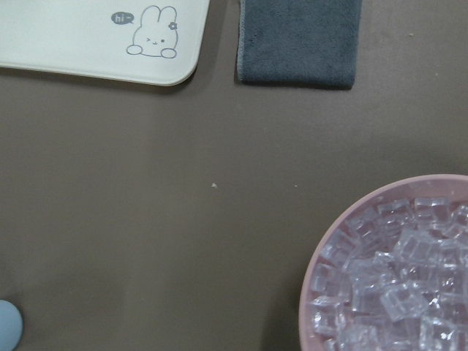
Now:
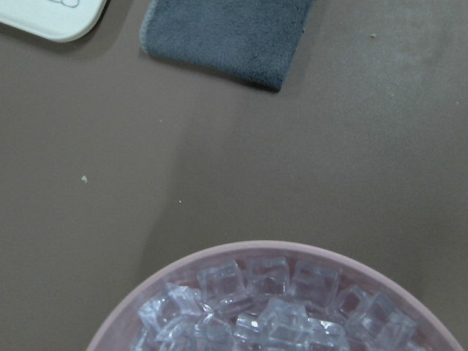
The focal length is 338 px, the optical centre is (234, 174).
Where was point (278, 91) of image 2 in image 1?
[350, 88]
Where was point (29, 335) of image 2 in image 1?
[199, 317]
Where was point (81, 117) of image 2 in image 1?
[200, 139]
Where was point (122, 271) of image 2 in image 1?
[263, 249]
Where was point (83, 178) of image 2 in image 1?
[213, 185]
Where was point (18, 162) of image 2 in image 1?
[156, 184]
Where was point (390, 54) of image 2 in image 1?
[427, 46]
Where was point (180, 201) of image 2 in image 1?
[296, 185]
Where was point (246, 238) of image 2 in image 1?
[355, 202]
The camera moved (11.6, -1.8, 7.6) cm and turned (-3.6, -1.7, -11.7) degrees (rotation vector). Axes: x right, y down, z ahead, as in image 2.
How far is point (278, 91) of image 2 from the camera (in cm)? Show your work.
Same point in image 1: (350, 88)
Lens distortion: small
Corrected for the turn = (350, 88) rotated by (3.6, 1.7, 11.7) degrees = (381, 91)
Disparity in x = 381 − 278 = 103 px
Pixels from centre = 381 − 234 = 147 px
Depth = (focal length × move right − pixels from centre × move ahead) ÷ disparity = (338 × 11.6 − 147 × 7.6) ÷ 103 = (3920.8 − 1117.2) ÷ 103 = 2803.6 ÷ 103 = 27.2 cm
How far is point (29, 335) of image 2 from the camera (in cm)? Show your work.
Same point in image 1: (199, 317)
Lens distortion: small
Corrected for the turn = (199, 317) rotated by (3.6, 1.7, 11.7) degrees = (184, 284)
Disparity in x = 184 − 29 = 155 px
Pixels from centre = 184 − 234 = -50 px
Depth = (focal length × move right − pixels from centre × move ahead) ÷ disparity = (338 × 11.6 − (-50) × 7.6) ÷ 155 = (3920.8 − (-380)) ÷ 155 = 4300.8 ÷ 155 = 27.7 cm
